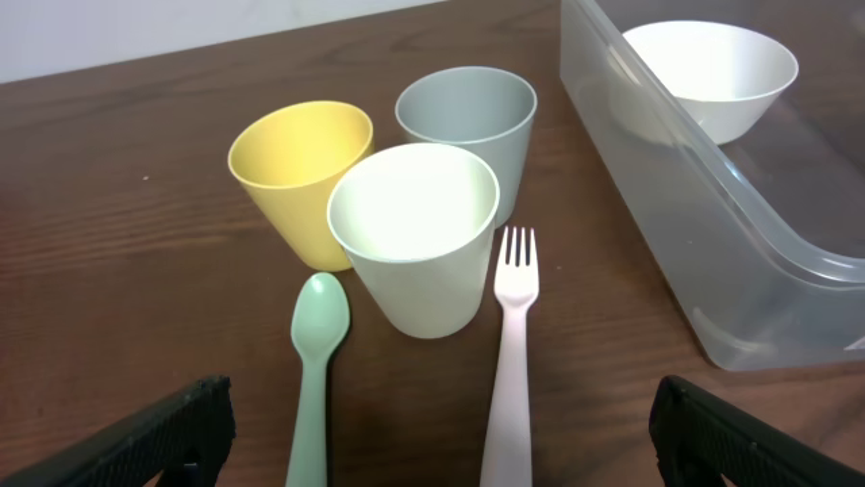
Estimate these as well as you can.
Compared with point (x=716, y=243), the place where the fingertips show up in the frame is lower.
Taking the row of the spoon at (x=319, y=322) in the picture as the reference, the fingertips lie below it.
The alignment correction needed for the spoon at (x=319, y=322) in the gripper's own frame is 65 mm left and 77 mm down.
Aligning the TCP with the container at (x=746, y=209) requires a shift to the right.
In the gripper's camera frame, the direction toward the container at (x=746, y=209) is up.
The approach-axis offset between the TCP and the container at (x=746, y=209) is 83 mm.
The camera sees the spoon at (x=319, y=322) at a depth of 248 mm.
